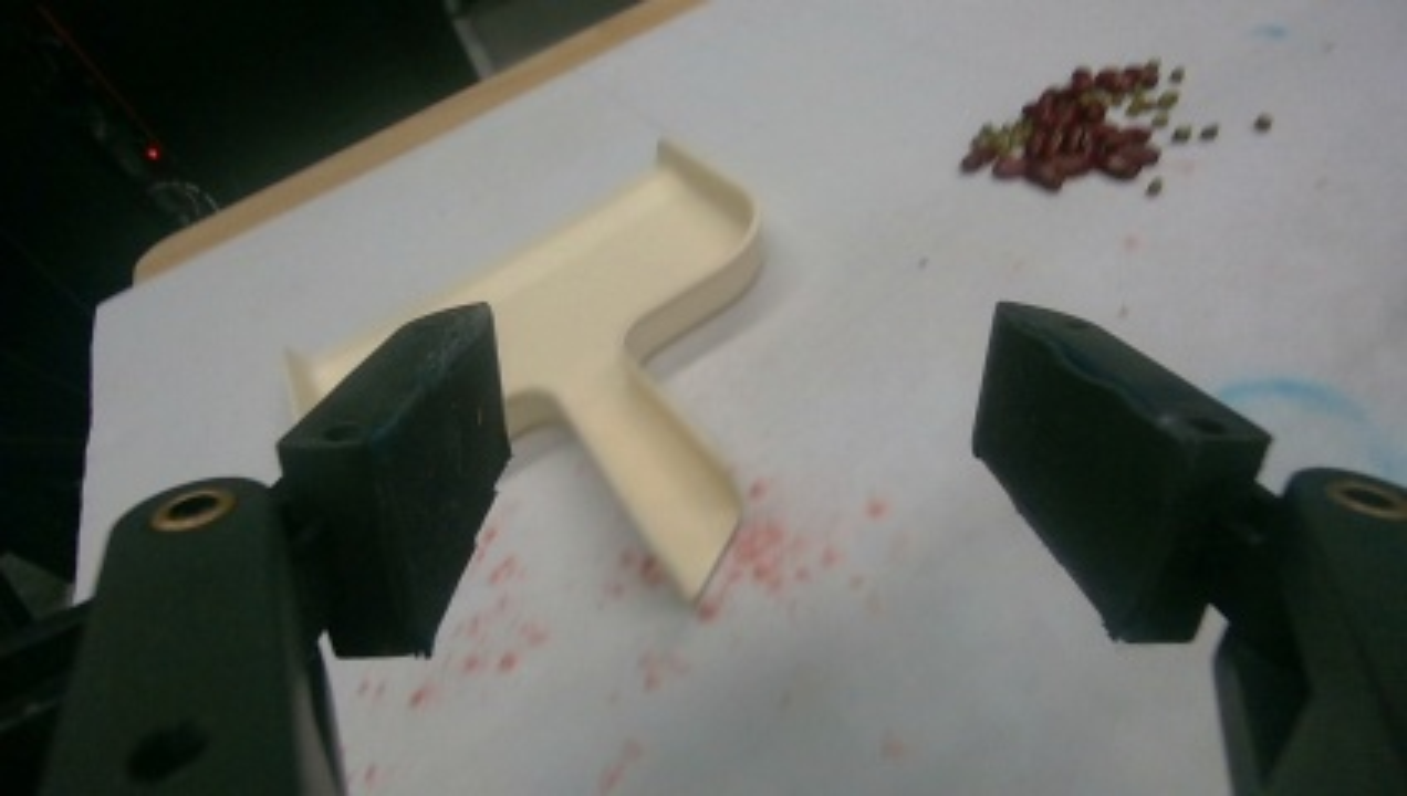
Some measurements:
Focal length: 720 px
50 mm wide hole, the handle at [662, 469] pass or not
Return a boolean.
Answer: True
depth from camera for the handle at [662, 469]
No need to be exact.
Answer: Somewhere near 212 mm.
